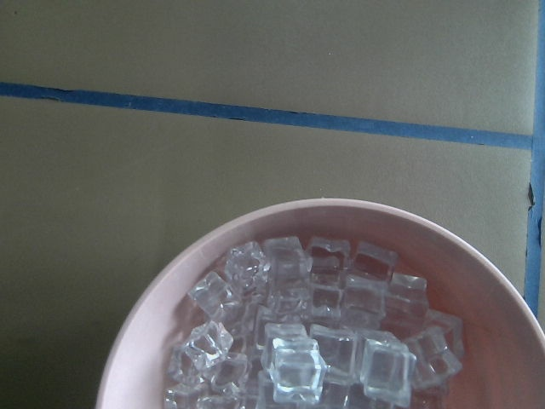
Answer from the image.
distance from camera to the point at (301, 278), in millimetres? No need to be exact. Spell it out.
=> two hundred eighteen millimetres
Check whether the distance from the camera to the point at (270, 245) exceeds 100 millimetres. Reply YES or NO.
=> YES
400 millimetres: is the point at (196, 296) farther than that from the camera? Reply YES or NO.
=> NO
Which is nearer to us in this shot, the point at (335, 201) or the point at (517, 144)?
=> the point at (335, 201)
